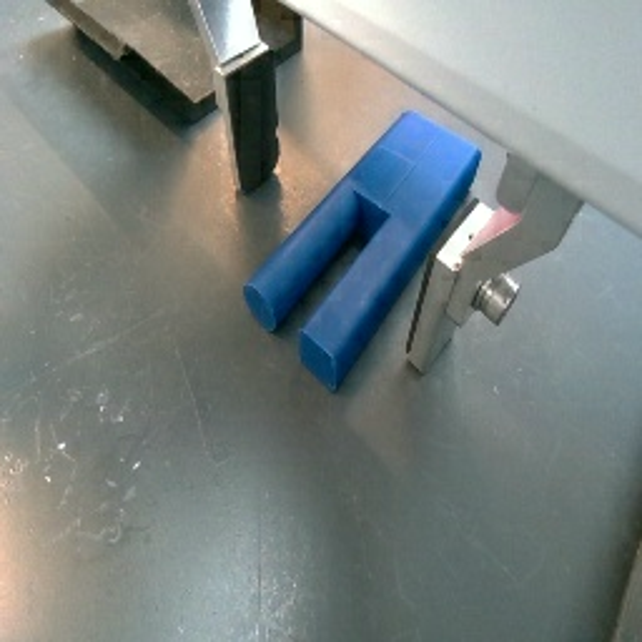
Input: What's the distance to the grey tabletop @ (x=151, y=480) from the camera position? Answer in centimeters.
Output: 11.2 centimeters
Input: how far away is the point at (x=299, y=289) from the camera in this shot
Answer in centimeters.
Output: 13.3 centimeters
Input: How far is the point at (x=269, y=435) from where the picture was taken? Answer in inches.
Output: 4.7 inches
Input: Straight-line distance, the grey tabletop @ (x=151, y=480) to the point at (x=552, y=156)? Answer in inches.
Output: 4.4 inches
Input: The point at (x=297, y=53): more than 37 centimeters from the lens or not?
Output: No
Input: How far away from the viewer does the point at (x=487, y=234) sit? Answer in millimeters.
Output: 99 millimeters
